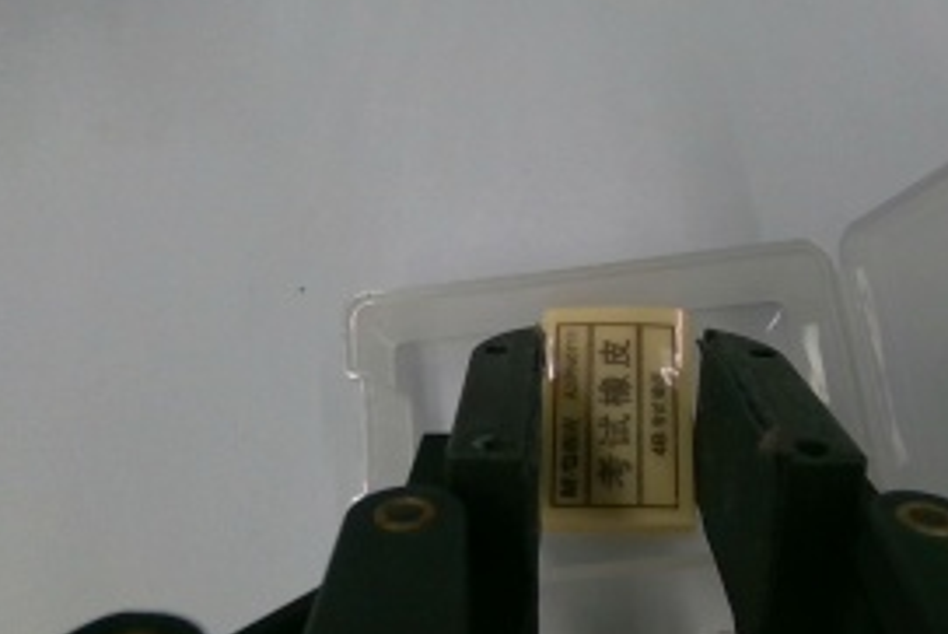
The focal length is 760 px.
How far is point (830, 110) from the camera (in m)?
0.14
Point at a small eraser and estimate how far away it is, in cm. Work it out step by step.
Location: (620, 380)
Edge pixels: (619, 309), (619, 530)
Span in pixels = 530 - 309 = 221 px
True span: about 2.6 cm
Depth = focal length * true span / span in pixels = 760 * 2.6 / 221 = 8.9 cm
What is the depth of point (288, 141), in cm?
14.7
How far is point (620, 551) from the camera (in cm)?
11.9
